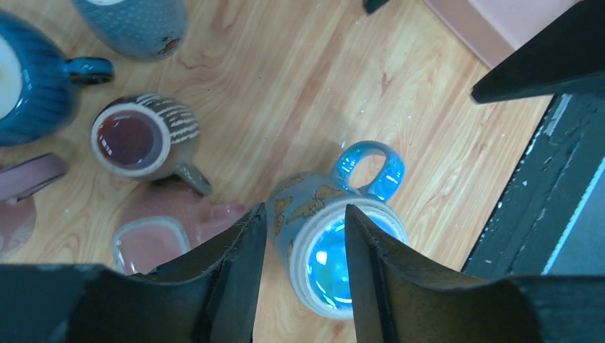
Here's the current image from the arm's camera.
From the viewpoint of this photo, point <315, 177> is 25.7 centimetres away.
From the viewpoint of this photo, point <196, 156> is 26.9 centimetres away.
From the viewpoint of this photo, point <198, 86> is 26.0 centimetres away.
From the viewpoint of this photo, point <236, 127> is 27.4 centimetres away.
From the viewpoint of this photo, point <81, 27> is 23.1 centimetres away.
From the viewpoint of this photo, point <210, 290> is 6.4 centimetres away.
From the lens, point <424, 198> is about 34.1 centimetres away.
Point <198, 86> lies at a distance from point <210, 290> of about 23.2 centimetres.
